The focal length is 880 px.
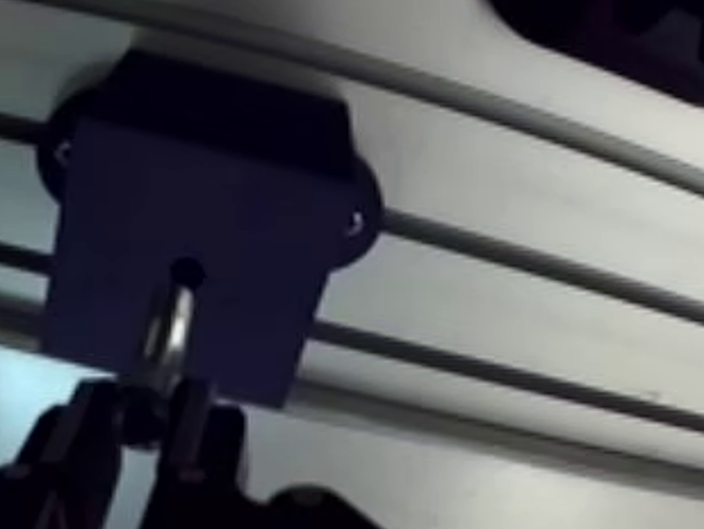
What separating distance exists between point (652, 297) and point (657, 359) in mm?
27

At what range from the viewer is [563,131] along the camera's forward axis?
0.301 metres

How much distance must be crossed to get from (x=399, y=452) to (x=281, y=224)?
149mm

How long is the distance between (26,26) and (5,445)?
0.170 meters

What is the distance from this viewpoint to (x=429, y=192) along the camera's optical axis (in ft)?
0.992

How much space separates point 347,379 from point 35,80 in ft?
0.533

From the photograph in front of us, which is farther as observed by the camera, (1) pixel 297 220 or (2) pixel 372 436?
(2) pixel 372 436

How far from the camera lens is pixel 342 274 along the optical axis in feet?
1.037

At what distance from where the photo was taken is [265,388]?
9.91 inches

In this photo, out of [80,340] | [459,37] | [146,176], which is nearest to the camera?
[146,176]

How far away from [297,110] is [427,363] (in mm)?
123

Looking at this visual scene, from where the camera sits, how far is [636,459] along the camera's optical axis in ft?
1.202

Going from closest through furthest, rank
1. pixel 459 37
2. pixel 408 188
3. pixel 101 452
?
pixel 101 452 < pixel 459 37 < pixel 408 188

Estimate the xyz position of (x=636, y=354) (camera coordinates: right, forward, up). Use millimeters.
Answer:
(115, 339, -35)

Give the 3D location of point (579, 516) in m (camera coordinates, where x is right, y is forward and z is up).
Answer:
(0.102, 0.365, -0.110)

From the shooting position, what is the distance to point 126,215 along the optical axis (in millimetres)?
224

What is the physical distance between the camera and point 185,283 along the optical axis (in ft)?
0.731

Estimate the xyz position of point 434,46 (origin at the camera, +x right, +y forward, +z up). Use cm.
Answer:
(2.7, 27.8, 7.1)

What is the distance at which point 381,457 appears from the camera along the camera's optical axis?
1.131 ft

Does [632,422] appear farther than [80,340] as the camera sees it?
Yes

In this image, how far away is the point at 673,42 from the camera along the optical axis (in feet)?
0.792

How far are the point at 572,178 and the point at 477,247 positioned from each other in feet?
0.144

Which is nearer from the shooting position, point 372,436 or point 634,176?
point 634,176
